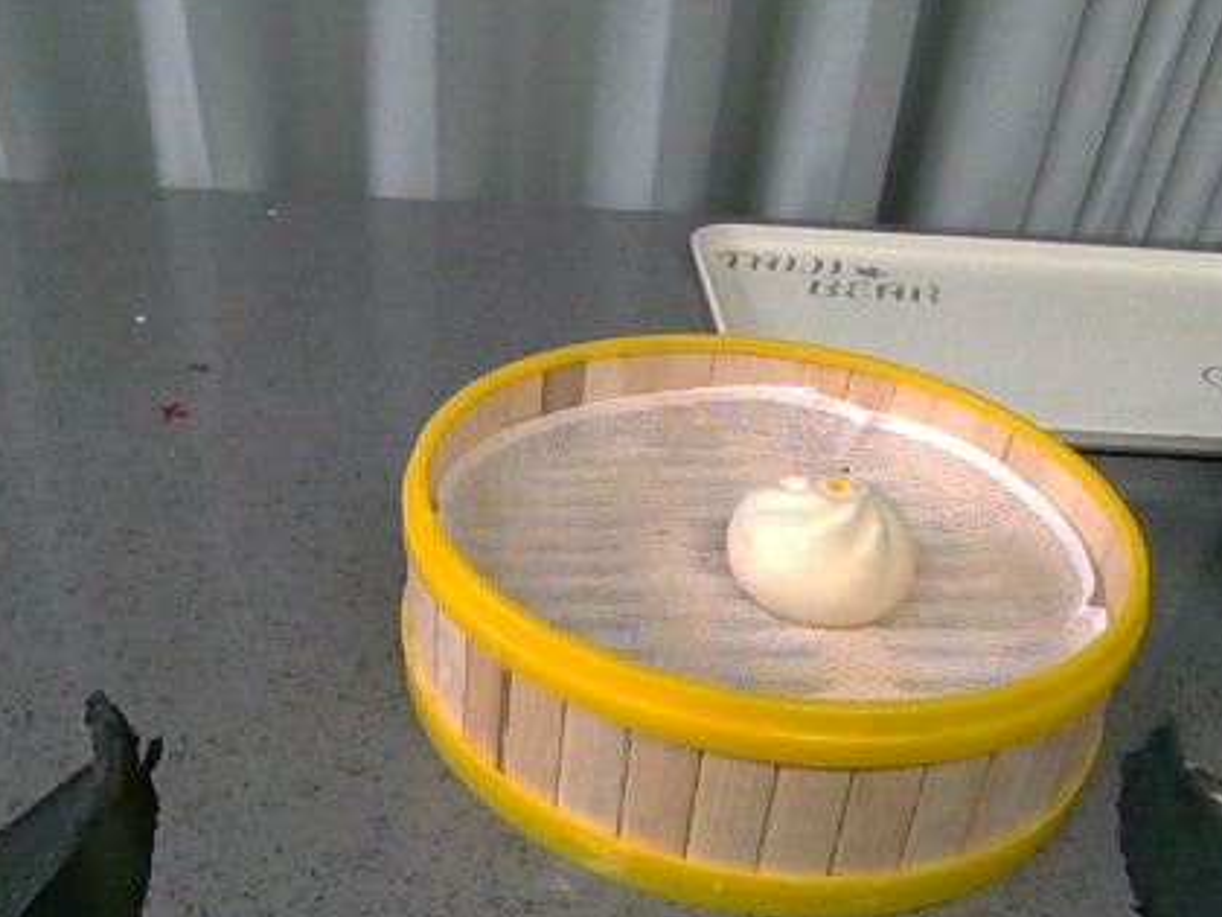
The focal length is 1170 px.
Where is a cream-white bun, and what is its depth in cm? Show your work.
Location: (821, 548)
Edges: (728, 550), (915, 550)
Size in the image = 915 - 728 = 187 px
Actual size ≈ 5.6 cm
Distance = focal length × actual size / size in the image = 1170 × 5.6 / 187 = 35.0 cm
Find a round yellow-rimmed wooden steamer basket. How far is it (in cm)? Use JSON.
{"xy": [757, 822], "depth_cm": 27.9}
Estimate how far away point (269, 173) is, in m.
0.802
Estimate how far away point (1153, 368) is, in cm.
60.9
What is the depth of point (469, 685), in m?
0.309
